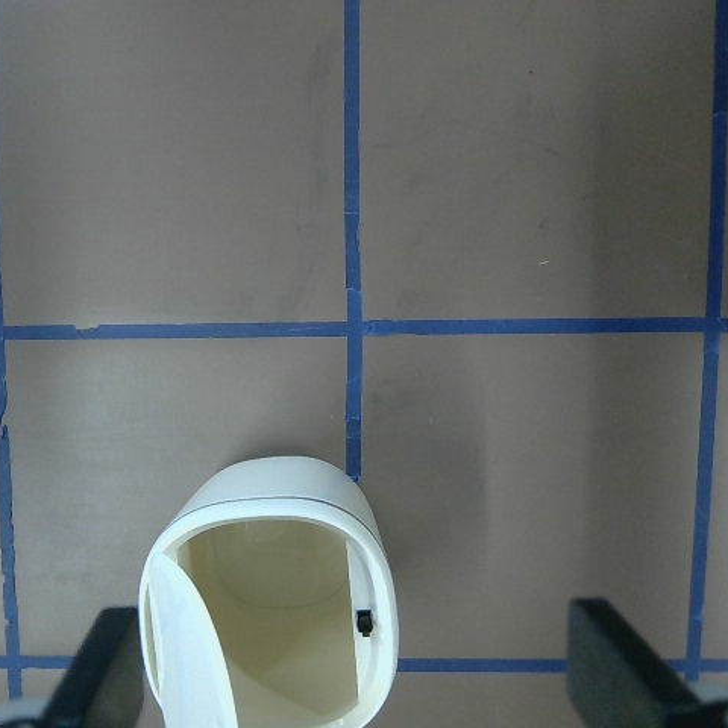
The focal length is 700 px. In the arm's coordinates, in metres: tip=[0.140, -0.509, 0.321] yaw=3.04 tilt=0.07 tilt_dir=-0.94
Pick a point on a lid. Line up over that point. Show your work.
Lid: pixel (191, 668)
Spot straight below the gripper: (338, 429)
Error right in the image ≈ -0.074 m
Error up in the image ≈ -0.096 m
Image right, in the arm's axes = (cos(yaw), sin(yaw)) = (cos(3.04), sin(3.04)) = (-0.995, 0.101)
Image up, in the arm's axes = (-sin(yaw), cos(yaw)) = (-0.101, -0.995)
Move = error right × image right + error up × image up = -0.074 × (-0.995, 0.101) + (-0.096) × (-0.101, -0.995) = (0.083, 0.088) m
Target = tip + move = (0.140, -0.509) + (0.083, 0.088) = (0.223, -0.421) m
Distance to move = √(0.083² + 0.088²) = 0.121 m
Lined up to begin with (within 0.02 m)? 0.121 ≥ 0.02, so no
